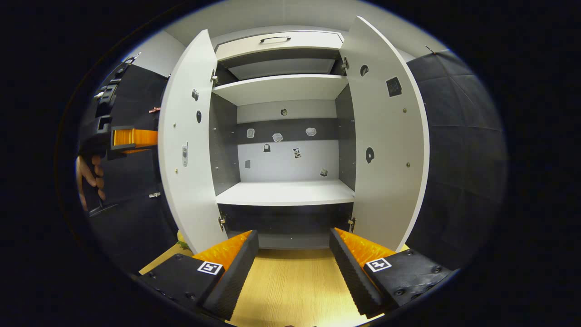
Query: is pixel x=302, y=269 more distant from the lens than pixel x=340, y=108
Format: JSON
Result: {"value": false}
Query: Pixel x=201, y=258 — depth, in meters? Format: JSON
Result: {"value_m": 0.076}
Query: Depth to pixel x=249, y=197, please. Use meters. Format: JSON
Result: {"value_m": 0.480}
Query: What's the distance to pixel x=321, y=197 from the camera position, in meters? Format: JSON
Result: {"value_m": 0.458}
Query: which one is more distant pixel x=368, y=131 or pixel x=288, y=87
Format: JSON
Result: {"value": "pixel x=288, y=87"}
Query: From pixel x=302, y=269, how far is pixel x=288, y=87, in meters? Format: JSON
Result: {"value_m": 0.798}
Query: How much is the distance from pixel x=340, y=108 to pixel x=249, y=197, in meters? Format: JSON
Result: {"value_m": 0.554}
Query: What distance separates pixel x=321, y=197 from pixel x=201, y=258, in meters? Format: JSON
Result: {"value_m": 0.419}
